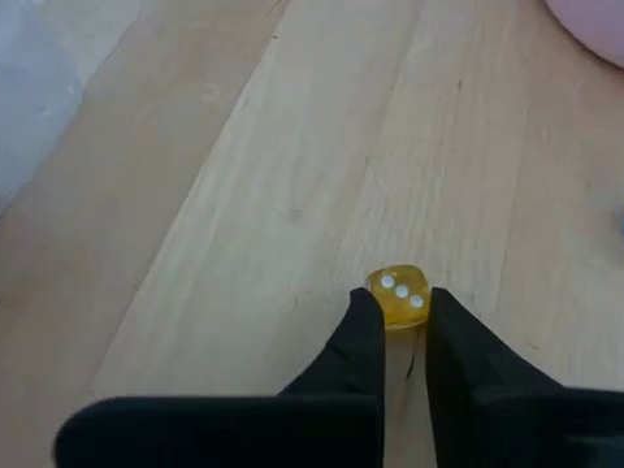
<question>Work out how far the tiny yellow die at (398, 298) is from the camera's viewpoint.
(1) 12 cm (2) 4 cm (3) 9 cm (4) 6 cm</question>
<answer>3</answer>
<question>How far is the spot at pixel (134, 200) from where the picture was taken?
(1) 10 cm (2) 16 cm</question>
<answer>1</answer>
<question>the spot at pixel (506, 373) or the spot at pixel (542, 330) nearer to camera
(1) the spot at pixel (506, 373) (2) the spot at pixel (542, 330)</question>
<answer>1</answer>
<question>depth of the spot at pixel (44, 187)
(1) 16 cm (2) 10 cm</question>
<answer>2</answer>
<question>Tell me if the spot at pixel (365, 315) is farther away than the spot at pixel (521, 113).
(1) No (2) Yes</question>
<answer>1</answer>
<question>Could you work out the distance between the spot at pixel (542, 330) and the tiny yellow die at (398, 298)?
(1) 3 cm (2) 6 cm</question>
<answer>1</answer>
